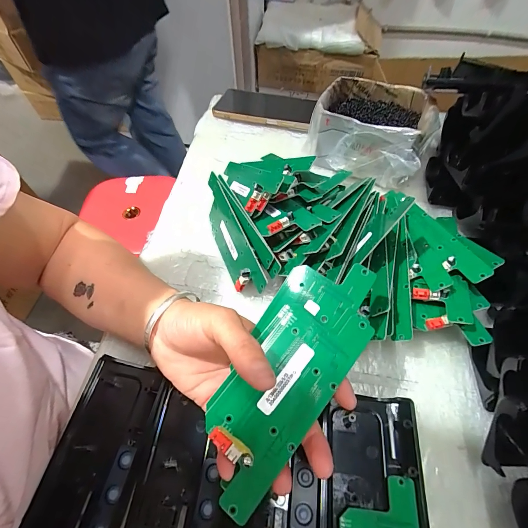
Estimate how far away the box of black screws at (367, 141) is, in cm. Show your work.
Edges: (314, 106), (436, 147)
True size ≈ 16.3 cm
Size in the image = √((436 − 314)² + (147 − 106)²) = 129 px
Focal length ≈ 310 px
Depth = focal length × true size / size in the image = 310 × 16.3 / 129 = 39.2 cm
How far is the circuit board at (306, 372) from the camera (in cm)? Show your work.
Edges: (374, 272), (219, 505)
True size ≈ 18.2 cm
Size in the image = √((374 − 219)² + (505 − 272)²) = 280 px
Depth = focal length × true size / size in the image = 310 × 18.2 / 280 = 20.1 cm
